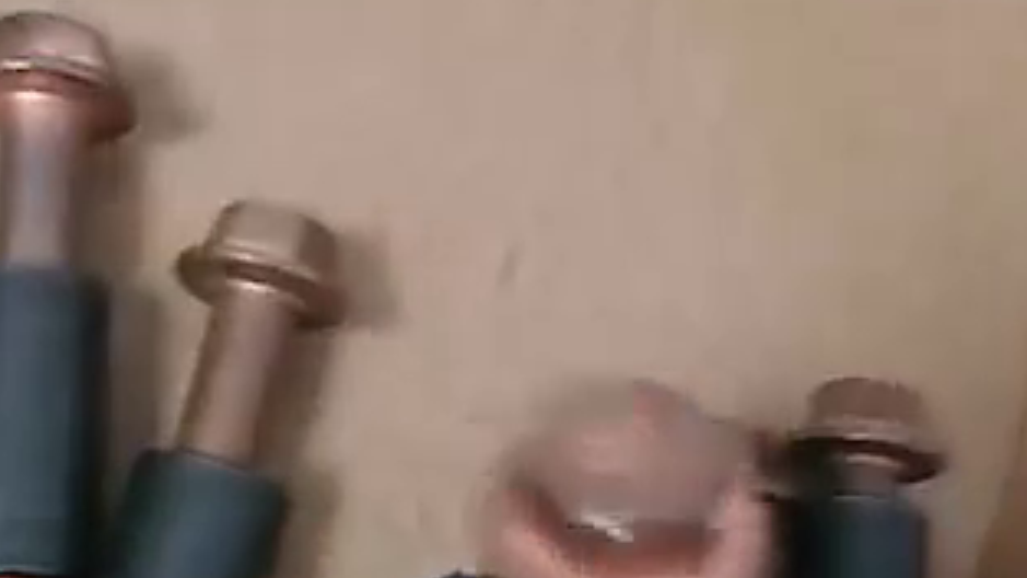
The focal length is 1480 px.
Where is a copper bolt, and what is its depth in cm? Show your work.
Pixel: (264, 270)
Endpoints: (257, 448), (262, 202)
Span in pixels = sqrt((262 - 257)**2 + (448 - 202)**2) = 246 px
Actual span ~ 2.9 cm
Distance = focal length * actual span / span in pixels = 1480 * 2.9 / 246 = 17.4 cm
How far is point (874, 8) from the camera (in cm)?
23.1
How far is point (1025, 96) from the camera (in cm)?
23.5
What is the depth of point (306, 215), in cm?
17.9
